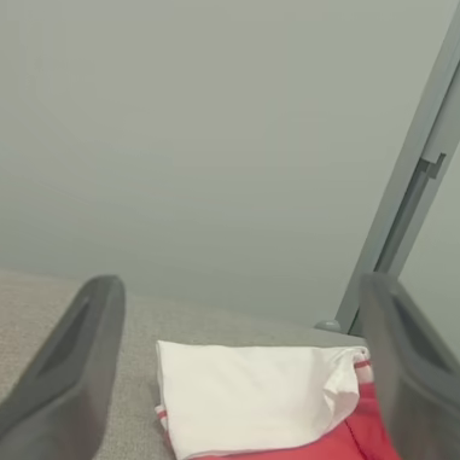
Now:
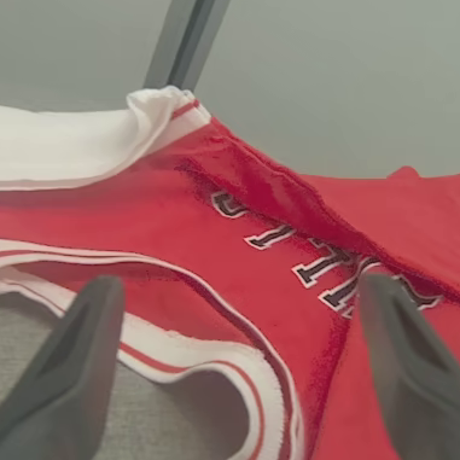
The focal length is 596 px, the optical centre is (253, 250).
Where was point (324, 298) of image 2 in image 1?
out of view
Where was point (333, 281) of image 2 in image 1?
out of view
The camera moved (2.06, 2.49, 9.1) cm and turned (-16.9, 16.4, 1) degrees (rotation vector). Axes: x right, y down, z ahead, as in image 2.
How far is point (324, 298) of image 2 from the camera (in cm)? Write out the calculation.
Match in image 1: out of view, so can't triangulate
Depth by eye ~ 29.2 cm
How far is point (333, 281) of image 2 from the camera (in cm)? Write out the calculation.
Match in image 1: out of view, so can't triangulate
Depth by eye ~ 30.5 cm
